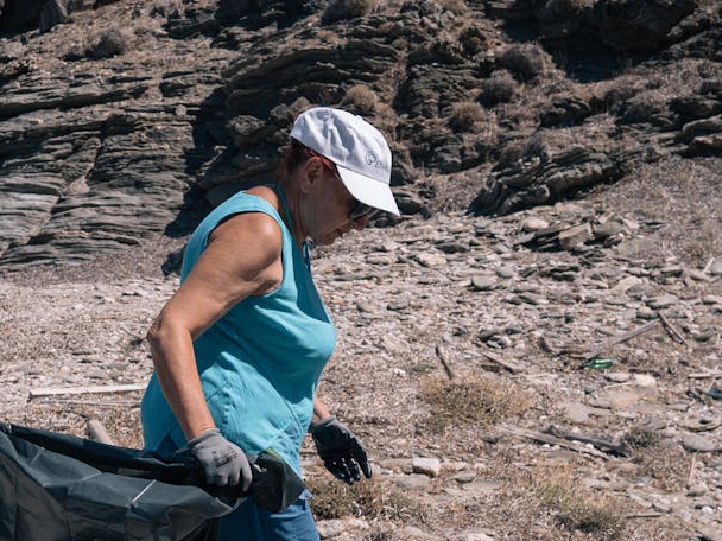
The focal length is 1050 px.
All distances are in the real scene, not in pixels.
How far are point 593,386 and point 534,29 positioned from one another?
39.1 feet

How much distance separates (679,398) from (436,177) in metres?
9.02

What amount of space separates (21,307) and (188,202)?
16.8 feet

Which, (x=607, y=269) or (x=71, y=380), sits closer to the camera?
(x=71, y=380)

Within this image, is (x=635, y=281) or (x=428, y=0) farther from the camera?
(x=428, y=0)

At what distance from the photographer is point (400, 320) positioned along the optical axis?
38.2 ft

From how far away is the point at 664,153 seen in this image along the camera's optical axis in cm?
1606

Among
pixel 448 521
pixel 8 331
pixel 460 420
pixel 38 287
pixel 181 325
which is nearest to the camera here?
pixel 181 325

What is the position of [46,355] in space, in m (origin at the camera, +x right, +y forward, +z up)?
(-3.12, 10.20, -0.83)

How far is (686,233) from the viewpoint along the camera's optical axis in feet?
44.8

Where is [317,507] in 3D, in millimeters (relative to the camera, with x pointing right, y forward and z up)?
(-232, 5625, -1279)

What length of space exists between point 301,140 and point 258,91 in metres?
16.7

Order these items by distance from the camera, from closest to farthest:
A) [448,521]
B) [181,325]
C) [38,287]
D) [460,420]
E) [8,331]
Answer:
[181,325] → [448,521] → [460,420] → [8,331] → [38,287]

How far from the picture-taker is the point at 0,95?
68.6 ft

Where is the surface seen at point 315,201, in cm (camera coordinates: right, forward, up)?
(-12, 264, 17)

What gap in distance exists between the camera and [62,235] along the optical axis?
17653 millimetres

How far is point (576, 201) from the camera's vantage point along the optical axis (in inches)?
607

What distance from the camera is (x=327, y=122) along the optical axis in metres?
2.59

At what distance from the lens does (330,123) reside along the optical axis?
102 inches

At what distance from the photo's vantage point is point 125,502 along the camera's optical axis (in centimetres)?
218

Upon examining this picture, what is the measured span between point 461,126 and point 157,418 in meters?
16.3

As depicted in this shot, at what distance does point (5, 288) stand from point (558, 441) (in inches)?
424

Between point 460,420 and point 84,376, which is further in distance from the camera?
point 84,376
